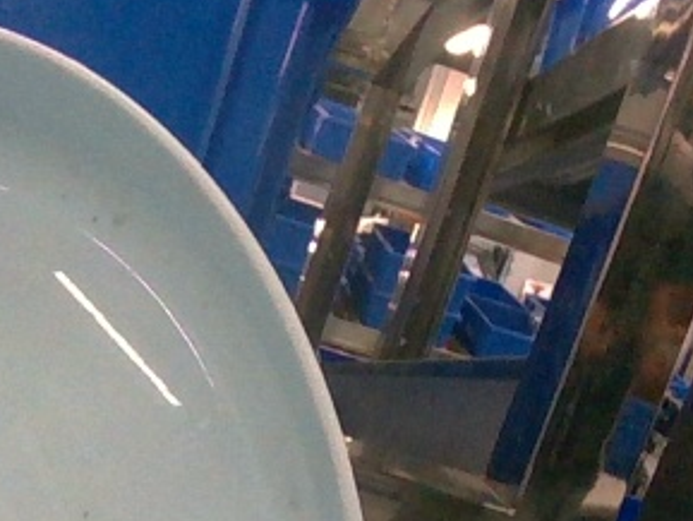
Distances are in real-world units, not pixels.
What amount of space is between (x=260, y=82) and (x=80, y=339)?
30.8 cm

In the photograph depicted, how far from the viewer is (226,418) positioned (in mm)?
112

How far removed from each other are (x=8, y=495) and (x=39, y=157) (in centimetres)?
4.5

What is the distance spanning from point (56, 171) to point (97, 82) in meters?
0.018

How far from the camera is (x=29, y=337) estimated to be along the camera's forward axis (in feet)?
0.413

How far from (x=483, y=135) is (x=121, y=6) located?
0.819 metres

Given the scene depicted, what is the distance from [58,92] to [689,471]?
0.368m

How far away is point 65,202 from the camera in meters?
0.127

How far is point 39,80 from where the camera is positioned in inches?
4.66

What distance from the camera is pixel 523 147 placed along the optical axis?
1.161 m

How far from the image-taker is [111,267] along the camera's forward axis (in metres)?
0.123

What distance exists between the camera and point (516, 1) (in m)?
1.179

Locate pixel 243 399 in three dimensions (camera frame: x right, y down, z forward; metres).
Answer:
(-0.012, 0.016, 0.109)

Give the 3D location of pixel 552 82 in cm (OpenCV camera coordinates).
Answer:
(22.8, -19.5, 112.9)

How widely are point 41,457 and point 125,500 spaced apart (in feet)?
0.047

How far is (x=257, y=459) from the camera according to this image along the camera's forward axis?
0.105 m

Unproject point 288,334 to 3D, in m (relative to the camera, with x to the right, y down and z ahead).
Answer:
(-0.006, 0.007, 0.092)

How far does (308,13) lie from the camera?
433mm
